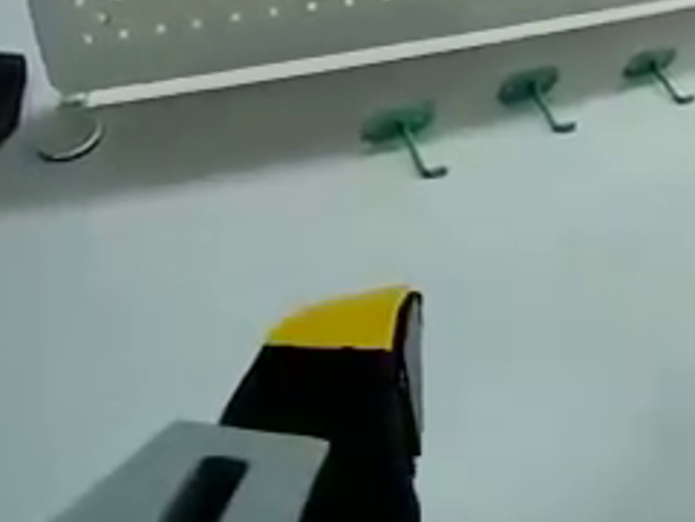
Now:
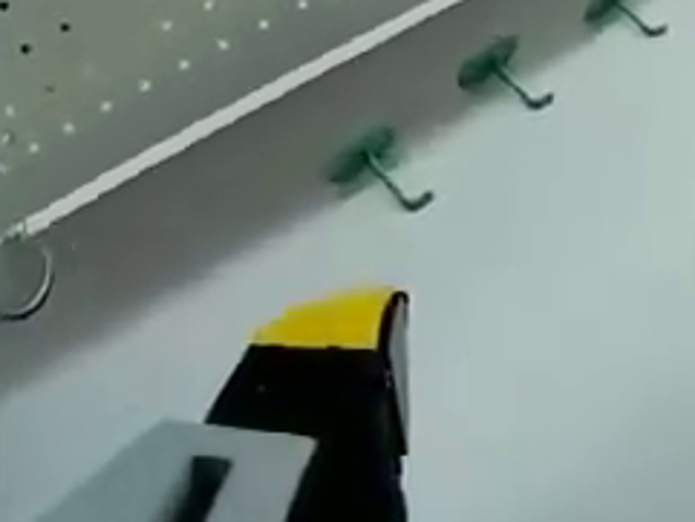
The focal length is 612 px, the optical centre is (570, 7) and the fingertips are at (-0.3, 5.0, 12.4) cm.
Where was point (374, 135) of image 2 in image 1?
[414, 112]
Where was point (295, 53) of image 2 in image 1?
[368, 35]
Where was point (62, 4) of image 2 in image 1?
out of view
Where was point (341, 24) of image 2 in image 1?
[413, 23]
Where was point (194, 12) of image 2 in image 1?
out of view
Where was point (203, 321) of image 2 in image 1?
[218, 215]
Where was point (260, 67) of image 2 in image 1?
[335, 37]
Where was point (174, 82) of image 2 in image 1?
[260, 23]
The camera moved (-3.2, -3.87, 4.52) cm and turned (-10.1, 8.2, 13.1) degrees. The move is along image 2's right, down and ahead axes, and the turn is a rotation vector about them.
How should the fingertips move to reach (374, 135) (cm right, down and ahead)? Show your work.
Same point in image 1: (414, 112)
Lens distortion: small
Without the rotation = (414, 112) rotated by (10.1, -8.2, -13.1) degrees = (338, 50)
Shift in y = 50 − 135 = -85 px
Pixels from centre = 50 − 7 = 43 px
Depth = (focal length × move down − pixels from centre × move ahead) / shift = (612 × (-3.87) − 43 × 4.52) / (-85) = (-2368.44 − 194.36) / (-85) = -2562.8 / (-85) = 30.2 cm
Right of the camera ≈ -10.1 cm
Down from the camera ≈ 6.7 cm
From the fingertips = (right, down, depth) − fingertips = (-10.1, 6.7, 30.2) − (-0.3, 5.0, 12.4) = (-9.8, 1.7, 17.8) cm
Would closing now pinch that exact spot? no
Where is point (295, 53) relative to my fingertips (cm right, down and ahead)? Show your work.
Same point in image 1: (368, 35)
Lens distortion: significant, but it mostly cancels in the depth
Without the rotation = (368, 35) rotated by (10.1, -8.2, -13.1) degrees = (266, -16)
Shift in y = -16 − 53 = -69 px
Pixels from centre = -16 − 7 = -23 px
Depth = (focal length × move down − pixels from centre × move ahead) / shift = (612 × (-3.87) − (-23) × 4.52) / (-69) = (-2368.44 − (-103.96)) / (-69) = -2264.48 / (-69) = 32.8 cm
Right of the camera ≈ -16.0 cm
Down from the camera ≈ 2.7 cm
From the fingertips = (right, down, depth) − fingertips = (-16.0, 2.7, 32.8) − (-0.3, 5.0, 12.4) = (-15.7, -2.3, 20.4) cm
Would closing now pinch that exact spot? no
